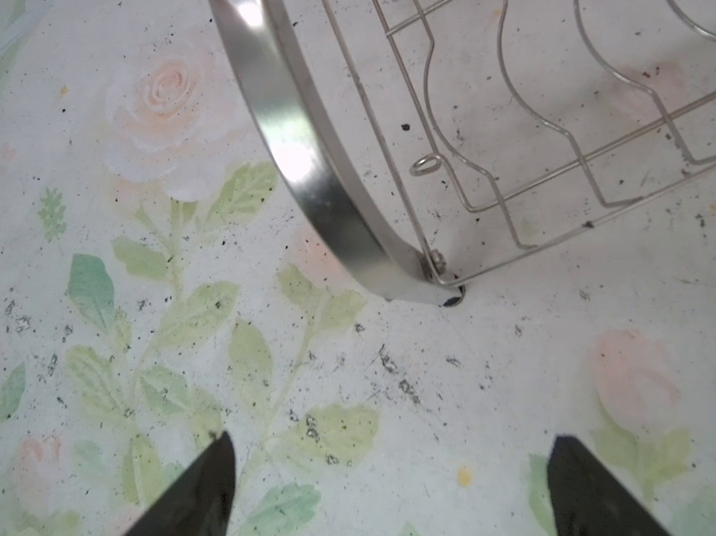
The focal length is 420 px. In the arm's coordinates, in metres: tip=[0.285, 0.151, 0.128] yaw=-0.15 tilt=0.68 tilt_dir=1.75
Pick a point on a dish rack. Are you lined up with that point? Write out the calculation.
Dish rack: at (701, 21)
Where the gripper would land if lowered straight down: (448, 372)
Gap right in the picture ~ 0.128 m
Gap up in the picture ~ 0.160 m
Picture right, in the arm's axes = (cos(yaw), sin(yaw)) = (cos(-0.15), sin(-0.15)) = (0.989, -0.149)
Picture up, in the arm's axes = (-sin(yaw), cos(yaw)) = (0.149, 0.989)
Move = gap right * picture right + gap up * picture up = 0.128 * (0.989, -0.149) + 0.160 * (0.149, 0.989) = (0.150, 0.139) m
Target = tip + move = (0.285, 0.151) + (0.150, 0.139) = (0.435, 0.290) m
Distance to move = sqrt(0.150**2 + 0.139**2) = 0.205 m
Lined up (within 0.02 m)? 0.205 >= 0.02, so no
